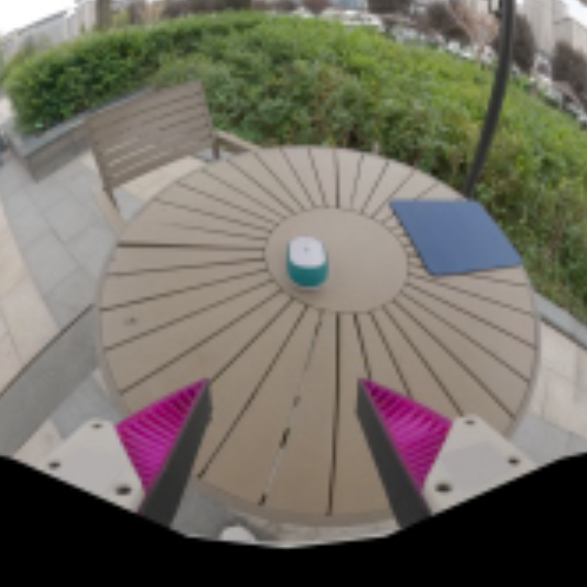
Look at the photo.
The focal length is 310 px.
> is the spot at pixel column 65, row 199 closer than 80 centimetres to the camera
No
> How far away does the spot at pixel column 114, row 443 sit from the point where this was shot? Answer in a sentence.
The depth is 8.6 centimetres.
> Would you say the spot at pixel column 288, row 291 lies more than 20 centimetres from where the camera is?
Yes
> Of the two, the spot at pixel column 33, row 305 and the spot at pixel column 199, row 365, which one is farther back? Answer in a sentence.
The spot at pixel column 33, row 305 is more distant.
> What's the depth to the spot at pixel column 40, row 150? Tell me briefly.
173.9 centimetres from the camera.
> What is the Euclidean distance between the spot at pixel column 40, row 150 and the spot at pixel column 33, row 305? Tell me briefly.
Best guess: 161.8 centimetres.
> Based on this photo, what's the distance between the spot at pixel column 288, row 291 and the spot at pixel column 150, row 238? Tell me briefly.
Around 26.4 centimetres.
